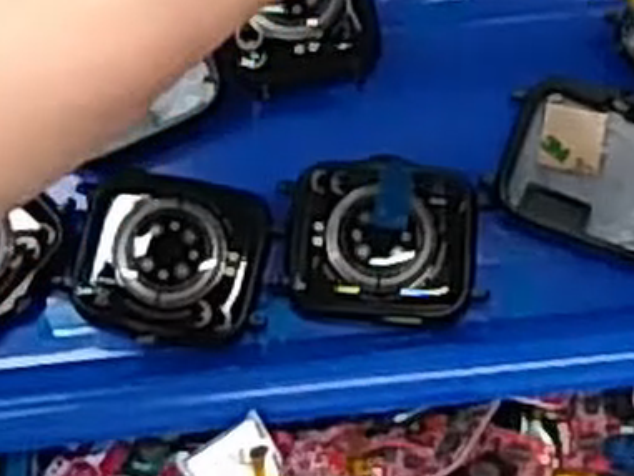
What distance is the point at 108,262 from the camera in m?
0.301

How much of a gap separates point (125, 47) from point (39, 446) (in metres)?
0.178

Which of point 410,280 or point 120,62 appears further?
point 410,280

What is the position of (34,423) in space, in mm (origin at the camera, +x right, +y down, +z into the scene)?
(-63, 41, 304)

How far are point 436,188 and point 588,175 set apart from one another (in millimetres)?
37

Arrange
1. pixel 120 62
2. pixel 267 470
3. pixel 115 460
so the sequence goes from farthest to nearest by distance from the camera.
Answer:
1. pixel 115 460
2. pixel 267 470
3. pixel 120 62

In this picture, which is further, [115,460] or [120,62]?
[115,460]

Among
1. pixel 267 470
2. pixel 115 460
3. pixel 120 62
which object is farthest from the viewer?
pixel 115 460

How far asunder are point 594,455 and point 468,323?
0.040 meters

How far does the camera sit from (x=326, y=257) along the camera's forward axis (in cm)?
30.0

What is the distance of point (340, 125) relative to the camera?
31.4cm

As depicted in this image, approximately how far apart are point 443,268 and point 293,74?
0.058 metres

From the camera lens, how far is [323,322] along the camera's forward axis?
0.304 metres

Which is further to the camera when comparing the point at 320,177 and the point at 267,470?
the point at 320,177

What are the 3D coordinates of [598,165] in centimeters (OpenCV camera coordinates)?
(6.6, -1.7, 31.0)

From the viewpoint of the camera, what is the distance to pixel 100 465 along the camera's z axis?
30.2 cm

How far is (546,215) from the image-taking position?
1.008 feet

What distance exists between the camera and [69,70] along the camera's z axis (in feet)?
0.460

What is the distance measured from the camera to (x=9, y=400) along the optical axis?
0.304 m

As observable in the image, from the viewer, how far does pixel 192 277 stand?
298mm

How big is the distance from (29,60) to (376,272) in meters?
0.169

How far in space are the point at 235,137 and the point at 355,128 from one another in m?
0.029

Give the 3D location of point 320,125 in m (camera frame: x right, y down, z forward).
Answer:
(0.001, -0.027, 0.313)
